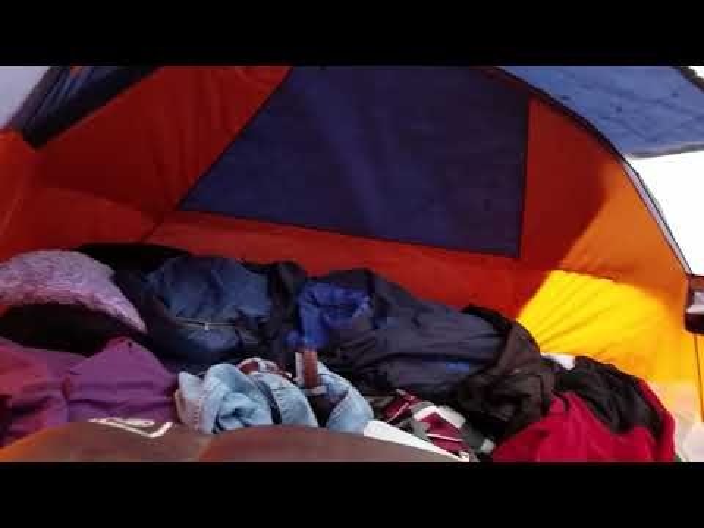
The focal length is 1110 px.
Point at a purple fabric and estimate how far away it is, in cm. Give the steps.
Location: (122, 385)
Opposite edges: (66, 385), (176, 387)
Apparent size = √((176 - 66)² + (387 - 385)²) = 110 px
Physical size ≈ 25.6 cm
Depth = focal length × physical size / apparent size = 1110 × 25.6 / 110 = 258.3 cm
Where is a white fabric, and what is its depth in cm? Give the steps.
Location: (401, 437)
Opposite edges: (365, 427), (459, 459)
Apparent size = √((459 - 365)² + (459 - 427)²) = 99 px
Physical size ≈ 23.4 cm
Depth = focal length × physical size / apparent size = 1110 × 23.4 / 99 = 262.4 cm
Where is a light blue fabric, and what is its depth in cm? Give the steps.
Location: (264, 401)
Opposite edges: (175, 396), (370, 407)
Apparent size = √((370 - 175)² + (407 - 396)²) = 195 px
Physical size ≈ 45.8 cm
Depth = focal length × physical size / apparent size = 1110 × 45.8 / 195 = 260.7 cm
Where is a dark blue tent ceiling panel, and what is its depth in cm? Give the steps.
Location: (382, 157)
Opposite edges: (200, 181), (522, 157)
Apparent size = √((522 - 200)² + (181 - 157)²) = 323 px
Physical size ≈ 98.4 cm
Depth = focal length × physical size / apparent size = 1110 × 98.4 / 323 = 338.2 cm
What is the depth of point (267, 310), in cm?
311.8
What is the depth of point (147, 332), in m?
2.906
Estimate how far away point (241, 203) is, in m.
3.540
